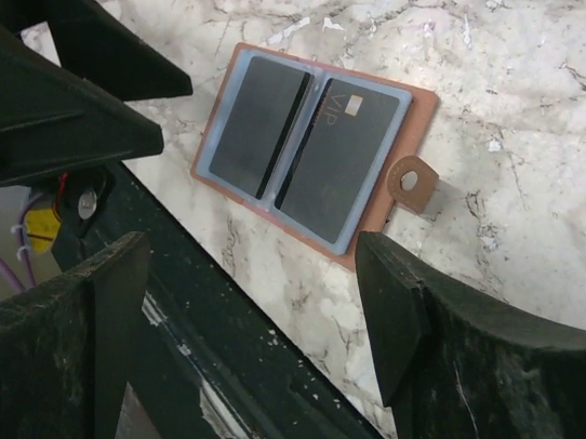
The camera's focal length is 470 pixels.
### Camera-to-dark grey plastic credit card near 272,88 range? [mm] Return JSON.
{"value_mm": 305}

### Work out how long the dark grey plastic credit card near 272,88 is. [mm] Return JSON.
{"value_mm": 85}

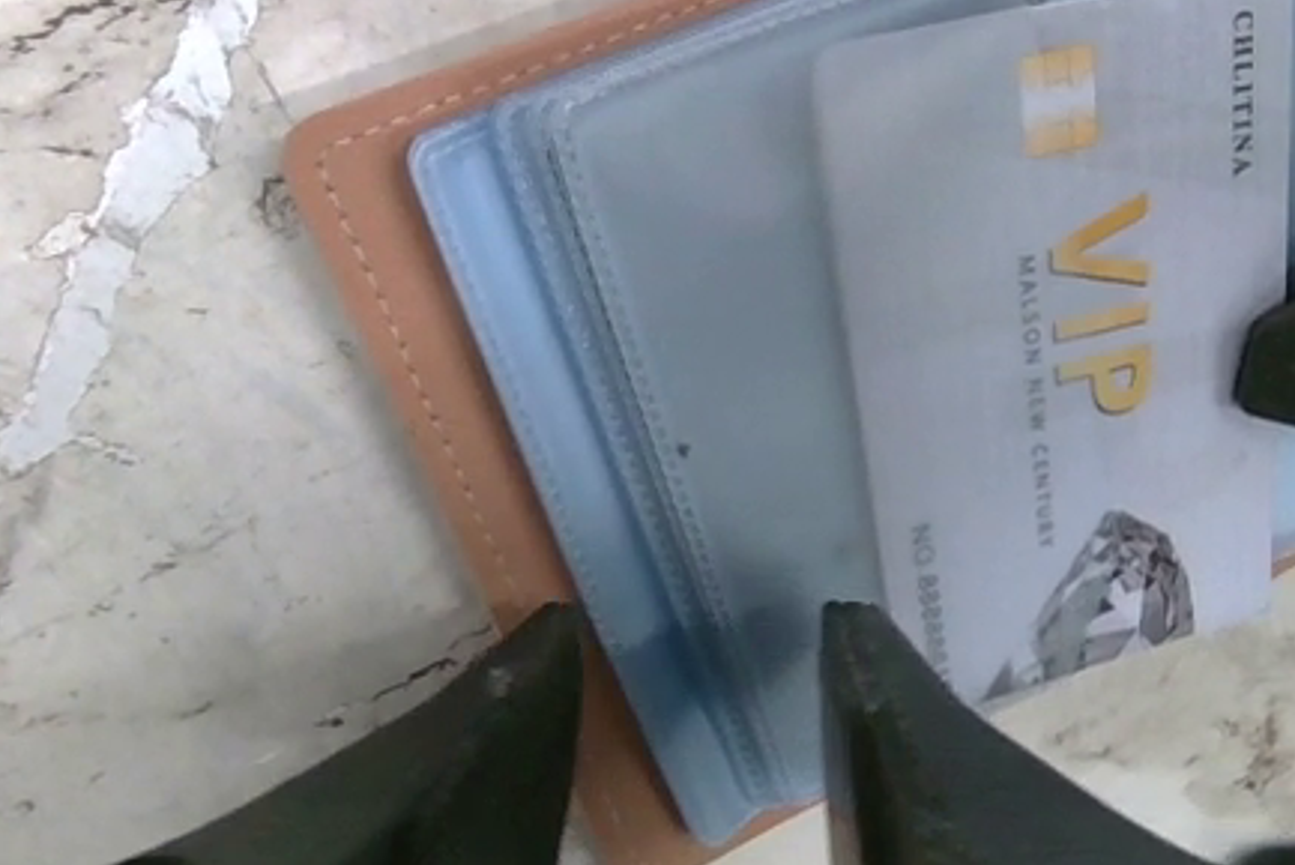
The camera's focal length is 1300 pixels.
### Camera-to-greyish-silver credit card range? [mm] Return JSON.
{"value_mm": 144}

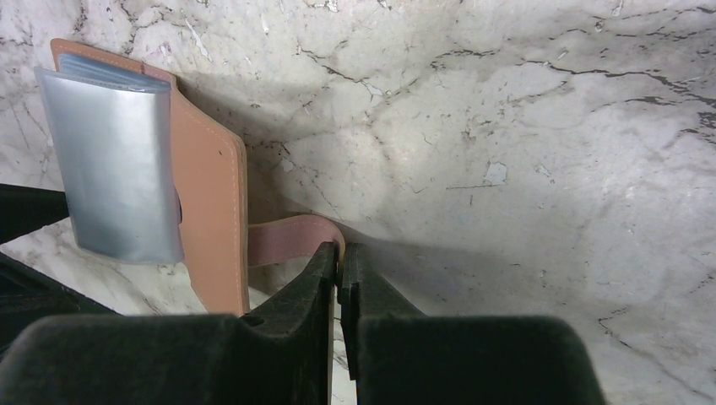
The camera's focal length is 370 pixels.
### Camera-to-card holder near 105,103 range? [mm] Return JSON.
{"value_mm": 156}

